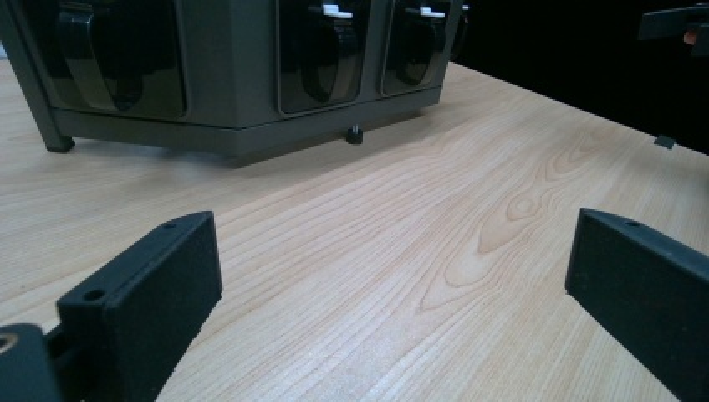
1. Does the dark spice rack near (x=226, y=76) fall at a range of less than 60 centimeters from the camera?
Yes.
2. I'd like to know the distance between the dark spice rack near (x=226, y=76) and point (x=602, y=139). Use cm. Roughly is fine.
45
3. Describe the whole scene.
Two black gripper jaws stand open at the lower left and right, above a pale wood-grain surface. At the upper left is a dark, angled unit on small feet, with glossy black handled containers set in its faces, two of them showing white pieces near the top. The upper right background is black, with part of a dark object at the edge.
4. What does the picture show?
A wrist-camera view of two dark gripper jaws over a light wood-grain tabletop, with a dark angular unit holding glossy black containers behind them.
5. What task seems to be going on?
The open gripper is near the dark unit, perhaps to handle one of its containers, but the exact task isn't clear.
